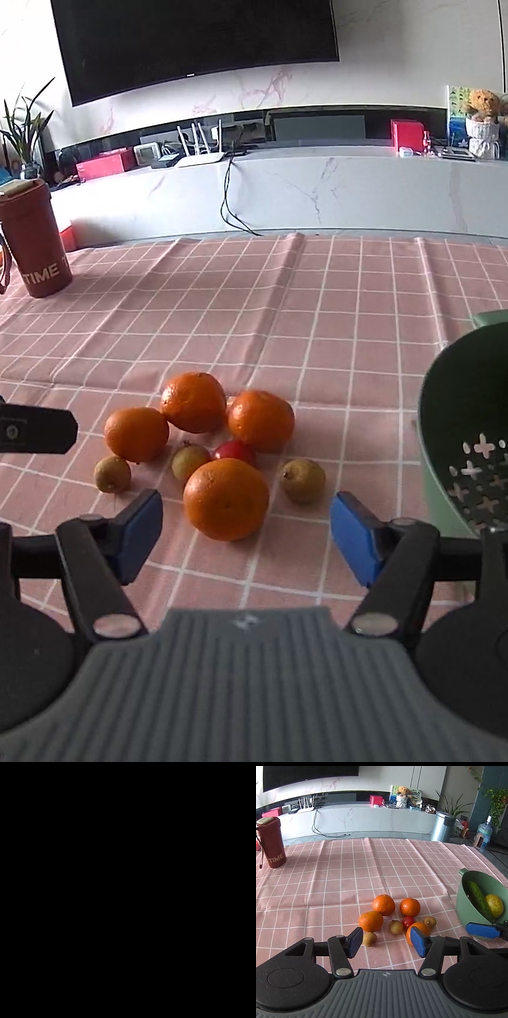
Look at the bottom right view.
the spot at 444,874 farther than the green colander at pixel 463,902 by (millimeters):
175
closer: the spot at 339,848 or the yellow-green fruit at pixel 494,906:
yellow-green fruit at pixel 494,906
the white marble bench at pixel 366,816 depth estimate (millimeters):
1530
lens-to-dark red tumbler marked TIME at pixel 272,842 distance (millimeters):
328
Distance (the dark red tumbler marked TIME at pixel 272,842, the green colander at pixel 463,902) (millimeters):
535
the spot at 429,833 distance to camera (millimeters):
1866
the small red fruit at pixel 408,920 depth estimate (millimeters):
269
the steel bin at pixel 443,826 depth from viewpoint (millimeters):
1462
